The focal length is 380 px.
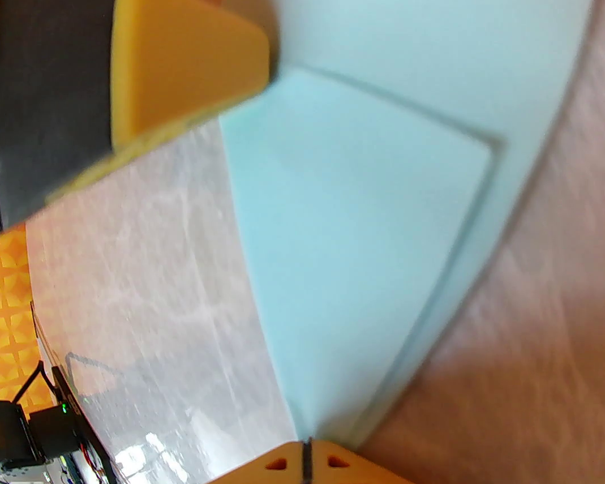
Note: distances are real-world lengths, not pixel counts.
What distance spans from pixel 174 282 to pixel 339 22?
3.88 inches

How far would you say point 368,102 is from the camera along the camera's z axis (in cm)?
7.0

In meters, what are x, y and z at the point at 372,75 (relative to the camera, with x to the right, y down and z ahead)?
(0.014, -0.033, 0.068)

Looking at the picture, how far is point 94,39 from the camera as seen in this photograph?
0.053 metres

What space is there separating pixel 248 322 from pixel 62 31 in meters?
0.086

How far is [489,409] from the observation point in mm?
58

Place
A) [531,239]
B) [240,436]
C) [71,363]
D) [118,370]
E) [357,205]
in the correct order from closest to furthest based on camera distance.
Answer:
[531,239]
[357,205]
[240,436]
[118,370]
[71,363]

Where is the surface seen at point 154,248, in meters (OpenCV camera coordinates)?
(-0.056, 0.002, 0.136)

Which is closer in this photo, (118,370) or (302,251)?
(302,251)

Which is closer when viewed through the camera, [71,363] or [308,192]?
[308,192]

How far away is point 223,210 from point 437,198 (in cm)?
6.1

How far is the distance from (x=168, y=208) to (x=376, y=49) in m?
0.088

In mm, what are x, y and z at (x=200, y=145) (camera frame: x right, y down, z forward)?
(-31, -29, 109)

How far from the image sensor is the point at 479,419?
6.0 centimetres

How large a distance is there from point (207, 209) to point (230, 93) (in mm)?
43

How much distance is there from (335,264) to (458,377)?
0.112 feet

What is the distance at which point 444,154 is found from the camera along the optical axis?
0.061 meters

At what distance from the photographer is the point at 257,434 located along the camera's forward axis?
0.106 metres

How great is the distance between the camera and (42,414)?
319mm

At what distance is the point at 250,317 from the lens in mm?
101

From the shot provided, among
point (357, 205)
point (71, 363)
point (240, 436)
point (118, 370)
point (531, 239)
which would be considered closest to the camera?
point (531, 239)

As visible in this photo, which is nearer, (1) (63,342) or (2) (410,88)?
(2) (410,88)

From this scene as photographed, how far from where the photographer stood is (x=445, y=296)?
0.209 feet
